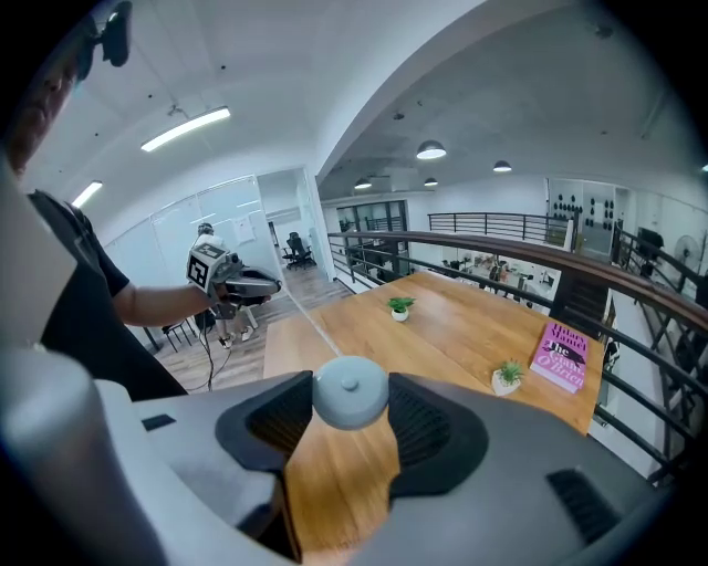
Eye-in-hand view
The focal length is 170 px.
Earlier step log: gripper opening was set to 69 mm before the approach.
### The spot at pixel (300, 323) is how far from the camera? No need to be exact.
0.8 metres.

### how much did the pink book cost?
can't tell from the photo

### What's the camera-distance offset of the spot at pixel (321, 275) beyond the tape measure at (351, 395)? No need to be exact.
4.0 metres.

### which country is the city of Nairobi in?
Kenya

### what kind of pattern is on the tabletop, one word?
woodgrain

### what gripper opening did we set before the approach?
69 mm

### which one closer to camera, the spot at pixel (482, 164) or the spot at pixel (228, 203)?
The spot at pixel (228, 203).

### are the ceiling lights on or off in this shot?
they're on

